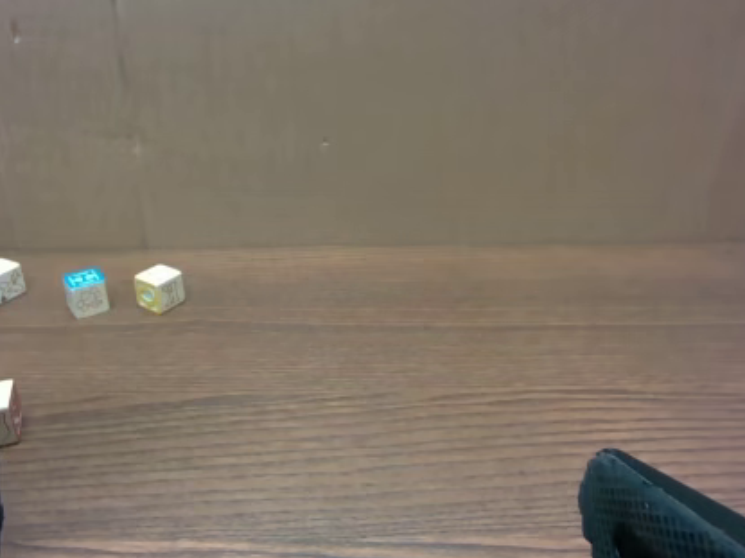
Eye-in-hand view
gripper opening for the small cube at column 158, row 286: 41 mm
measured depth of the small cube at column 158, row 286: 501 mm
